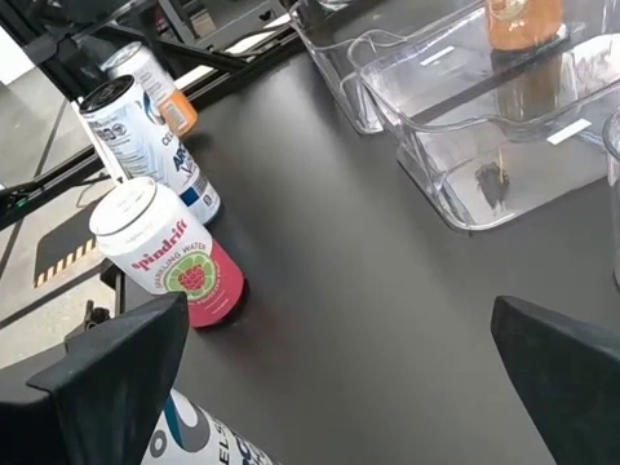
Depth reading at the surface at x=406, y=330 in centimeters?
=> About 28 cm.
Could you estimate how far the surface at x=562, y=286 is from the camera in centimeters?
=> About 26 cm.
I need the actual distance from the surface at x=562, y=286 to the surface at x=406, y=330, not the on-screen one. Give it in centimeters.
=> About 10 cm.
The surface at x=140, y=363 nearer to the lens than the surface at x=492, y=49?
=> Yes.
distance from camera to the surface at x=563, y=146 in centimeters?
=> About 26 cm.
